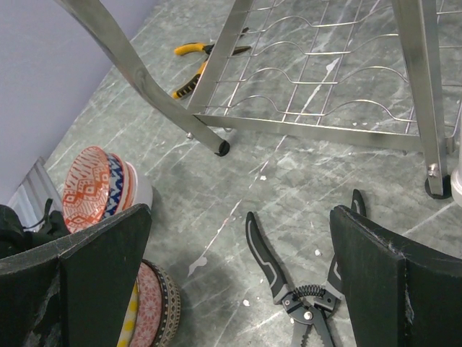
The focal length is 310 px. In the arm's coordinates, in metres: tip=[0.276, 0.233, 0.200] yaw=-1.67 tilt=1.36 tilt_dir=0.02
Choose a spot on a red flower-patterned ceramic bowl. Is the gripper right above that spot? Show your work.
Red flower-patterned ceramic bowl: pixel (87, 180)
Where the gripper would land: (348, 268)
Error right in the image ≈ -0.336 m
Error up in the image ≈ 0.141 m
Image right, in the arm's axes = (cos(yaw), sin(yaw)) = (cos(-1.67), sin(-1.67)) = (-0.099, -0.995)
Image up, in the arm's axes = (-sin(yaw), cos(yaw)) = (0.995, -0.099)
Move = error right * image right + error up * image up = -0.336 * (-0.099, -0.995) + 0.141 * (0.995, -0.099) = (0.174, 0.320) m
Target = tip + move = (0.276, 0.233) + (0.174, 0.320) = (0.450, 0.553) m
Length of the move = sqrt(0.174^2 + 0.320^2) = 0.364 m
Lined up (within 0.02 m)? 0.364 >= 0.02, so no
